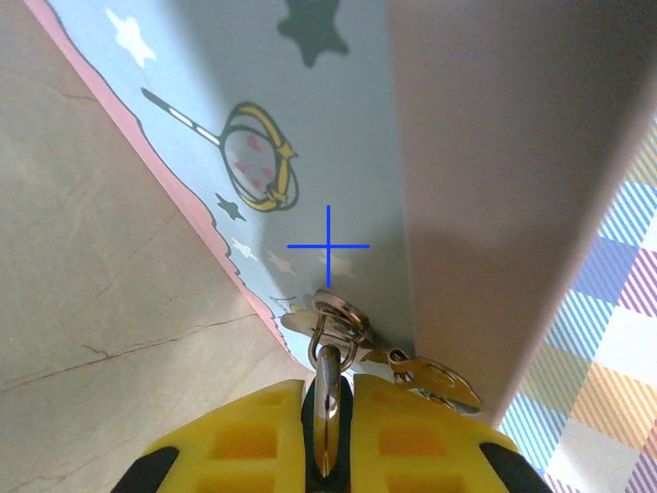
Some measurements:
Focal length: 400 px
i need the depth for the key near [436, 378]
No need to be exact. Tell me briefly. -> From the lens, the key near [436, 378] is about 79 mm away.
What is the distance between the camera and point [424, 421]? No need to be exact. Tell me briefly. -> The camera is separated from point [424, 421] by 70 mm.
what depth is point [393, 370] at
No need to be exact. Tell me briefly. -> Point [393, 370] lies at roughly 85 mm from the camera.
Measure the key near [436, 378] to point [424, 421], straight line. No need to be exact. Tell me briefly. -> A straight line from the key near [436, 378] to point [424, 421] would be 12 mm long.
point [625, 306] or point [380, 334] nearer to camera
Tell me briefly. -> Comparing point [625, 306] with point [380, 334], the nearer to the camera is point [380, 334].
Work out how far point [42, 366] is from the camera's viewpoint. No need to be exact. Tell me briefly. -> The estimated depth of point [42, 366] from the camera is 76 mm.
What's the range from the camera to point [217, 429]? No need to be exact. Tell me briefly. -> Looking through the camera, point [217, 429] is about 68 mm away.
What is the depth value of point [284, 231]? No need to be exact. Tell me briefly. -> The range from the camera to point [284, 231] is 73 mm.
